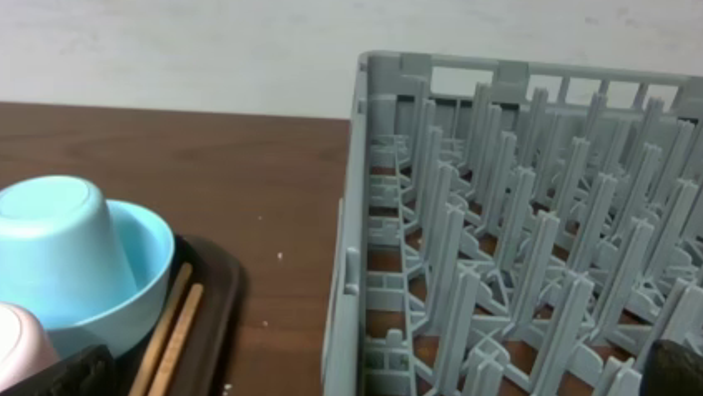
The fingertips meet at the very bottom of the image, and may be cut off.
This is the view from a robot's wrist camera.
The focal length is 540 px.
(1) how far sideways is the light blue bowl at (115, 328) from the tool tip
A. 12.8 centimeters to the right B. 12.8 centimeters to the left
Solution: B
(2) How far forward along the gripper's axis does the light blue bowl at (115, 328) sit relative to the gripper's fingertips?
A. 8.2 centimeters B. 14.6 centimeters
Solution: B
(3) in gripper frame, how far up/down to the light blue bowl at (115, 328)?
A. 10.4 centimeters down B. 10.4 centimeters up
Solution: A
